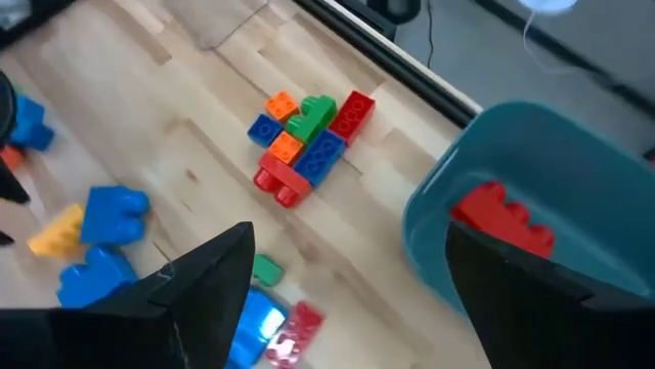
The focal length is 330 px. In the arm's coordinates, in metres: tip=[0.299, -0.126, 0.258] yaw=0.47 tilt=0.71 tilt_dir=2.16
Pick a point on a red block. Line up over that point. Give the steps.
Red block: pixel (503, 221)
Going straight down, the gripper lands at: (361, 283)
Error right in the image ≈ 0.146 m
Error up in the image ≈ 0.057 m
Image right, in the arm's axes = (cos(yaw), sin(yaw)) = (cos(0.47), sin(0.47)) = (0.892, 0.453)
Image up, in the arm's axes = (-sin(yaw), cos(yaw)) = (-0.453, 0.892)
Move = error right * image right + error up * image up = 0.146 * (0.892, 0.453) + 0.057 * (-0.453, 0.892) = (0.104, 0.117) m
Goal = tip + move = (0.299, -0.126) + (0.104, 0.117) = (0.403, -0.009) m
Distance to move = sqrt(0.104^2 + 0.117^2) = 0.157 m
Lined up before the move (within 0.02 m)? 0.157 >= 0.02, so no
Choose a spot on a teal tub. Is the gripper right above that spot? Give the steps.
Teal tub: pixel (532, 195)
Going straight down, the gripper lands at: (361, 283)
Error right in the image ≈ 0.192 m
Error up in the image ≈ 0.092 m
Image right, in the arm's axes = (cos(yaw), sin(yaw)) = (cos(0.47), sin(0.47)) = (0.892, 0.453)
Image up, in the arm's axes = (-sin(yaw), cos(yaw)) = (-0.453, 0.892)
Move = error right * image right + error up * image up = 0.192 * (0.892, 0.453) + 0.092 * (-0.453, 0.892) = (0.130, 0.169) m
Goal = tip + move = (0.299, -0.126) + (0.130, 0.169) = (0.429, 0.043) m
Distance to move = sqrt(0.130^2 + 0.169^2) = 0.213 m
Lined up (within 0.02 m)? 0.213 >= 0.02, so no
